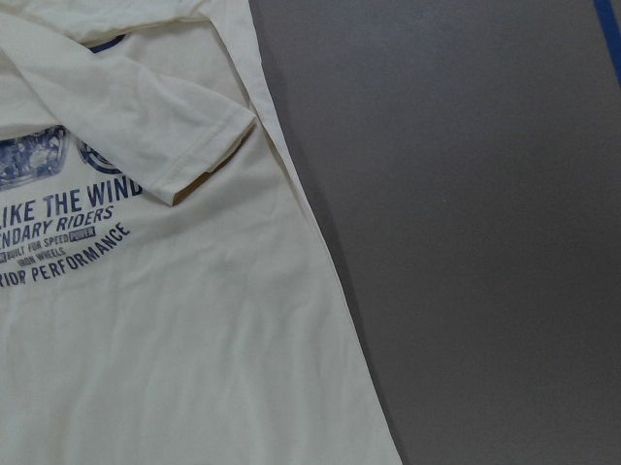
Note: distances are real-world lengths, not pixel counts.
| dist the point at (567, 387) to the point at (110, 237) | 30.5 cm |
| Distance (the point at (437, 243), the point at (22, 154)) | 30.1 cm |
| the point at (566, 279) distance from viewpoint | 27.2 cm |
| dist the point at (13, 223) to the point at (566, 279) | 37.2 cm |
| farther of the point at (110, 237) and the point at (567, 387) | the point at (110, 237) |
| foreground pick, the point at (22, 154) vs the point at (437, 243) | the point at (437, 243) |
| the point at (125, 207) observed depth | 30.8 cm |
